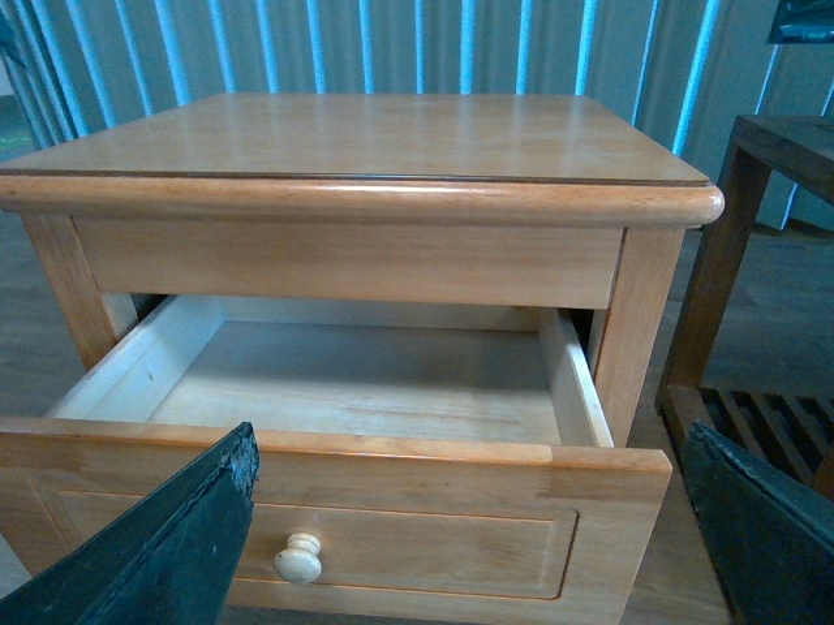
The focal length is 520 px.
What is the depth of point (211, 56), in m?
1.61
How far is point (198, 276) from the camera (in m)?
0.37
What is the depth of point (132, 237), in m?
0.36
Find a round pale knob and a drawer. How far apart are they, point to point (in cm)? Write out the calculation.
Round pale knob: pixel (296, 563), depth ≈ 27.3 cm
Drawer: pixel (456, 507), depth ≈ 26.5 cm
Gap across the image ≈ 9.0 cm
Depth gap = 27.3 - 26.5 = 0.8 cm
Distance = √(gap across the image² + depth gap²) = √(9.0² + 0.8²) = 9.0 cm
